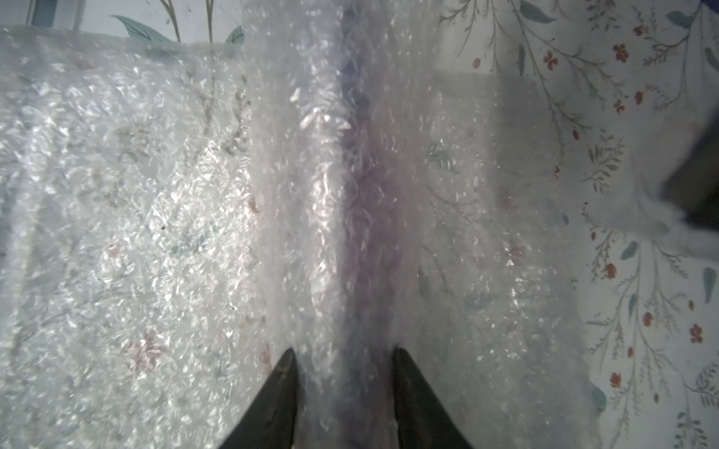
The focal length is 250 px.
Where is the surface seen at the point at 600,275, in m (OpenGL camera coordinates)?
(0.197, -0.040, -0.196)

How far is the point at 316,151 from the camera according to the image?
0.077 m

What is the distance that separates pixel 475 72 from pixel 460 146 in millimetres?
53

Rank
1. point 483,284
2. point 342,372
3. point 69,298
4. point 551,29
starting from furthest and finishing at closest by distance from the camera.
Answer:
1. point 551,29
2. point 483,284
3. point 69,298
4. point 342,372

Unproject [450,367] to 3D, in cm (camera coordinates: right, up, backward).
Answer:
(6.6, -8.8, -16.2)

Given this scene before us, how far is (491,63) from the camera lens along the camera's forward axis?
0.599ft

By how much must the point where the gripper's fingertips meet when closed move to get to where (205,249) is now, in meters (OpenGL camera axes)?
(-0.075, 0.036, -0.037)

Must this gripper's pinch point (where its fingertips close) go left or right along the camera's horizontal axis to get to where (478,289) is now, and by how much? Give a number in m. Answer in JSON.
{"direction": "right", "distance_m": 0.087}

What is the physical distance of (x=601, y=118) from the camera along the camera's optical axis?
0.676 ft

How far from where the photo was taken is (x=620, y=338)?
197 millimetres

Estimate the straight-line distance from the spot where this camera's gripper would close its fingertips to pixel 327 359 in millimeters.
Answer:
27

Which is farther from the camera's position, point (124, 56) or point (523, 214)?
point (523, 214)

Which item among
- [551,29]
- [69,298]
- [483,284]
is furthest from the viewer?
[551,29]

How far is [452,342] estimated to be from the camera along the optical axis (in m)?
0.163

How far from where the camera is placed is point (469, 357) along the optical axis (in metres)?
0.165

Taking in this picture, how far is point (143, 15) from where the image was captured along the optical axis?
5.16 inches

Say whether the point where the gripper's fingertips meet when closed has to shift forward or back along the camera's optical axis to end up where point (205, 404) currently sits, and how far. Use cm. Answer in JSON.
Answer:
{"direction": "forward", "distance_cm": 3.4}

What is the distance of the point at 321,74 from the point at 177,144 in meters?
0.097

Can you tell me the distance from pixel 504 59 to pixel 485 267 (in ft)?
0.468

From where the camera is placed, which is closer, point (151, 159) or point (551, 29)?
point (151, 159)

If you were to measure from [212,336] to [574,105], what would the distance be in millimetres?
295

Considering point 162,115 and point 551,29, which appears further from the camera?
point 551,29

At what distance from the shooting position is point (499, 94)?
0.183 metres

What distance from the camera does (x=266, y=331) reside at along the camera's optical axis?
0.137 meters

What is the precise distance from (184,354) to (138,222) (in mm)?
66

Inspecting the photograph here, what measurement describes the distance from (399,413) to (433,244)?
0.101 meters

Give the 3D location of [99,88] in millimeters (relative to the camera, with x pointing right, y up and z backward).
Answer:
(-123, 61, -125)
